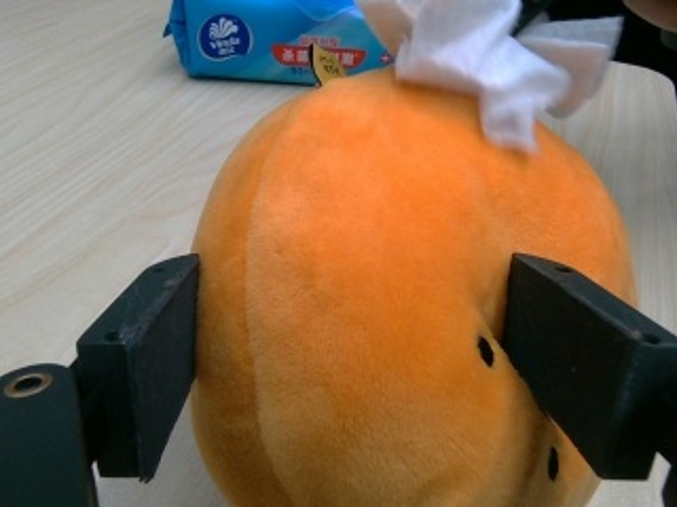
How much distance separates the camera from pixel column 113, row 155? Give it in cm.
About 25.1 centimeters.
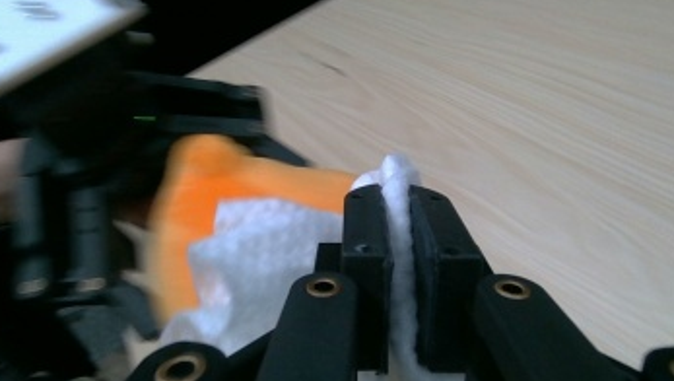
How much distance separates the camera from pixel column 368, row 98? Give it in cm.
About 38.2 centimeters.
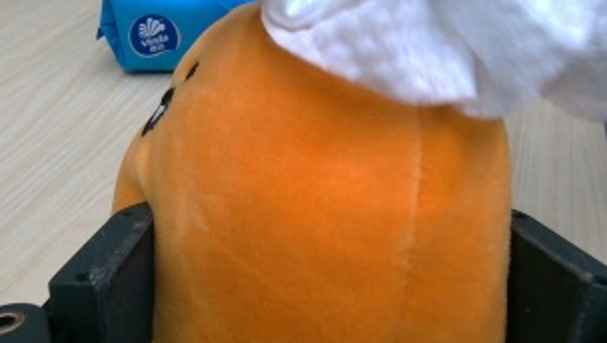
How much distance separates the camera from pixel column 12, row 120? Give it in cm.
About 28.0 centimeters.
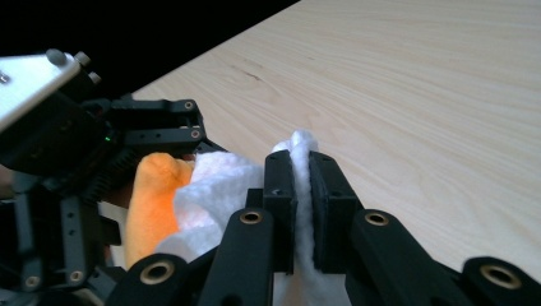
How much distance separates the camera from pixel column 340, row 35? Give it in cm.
About 44.7 centimeters.
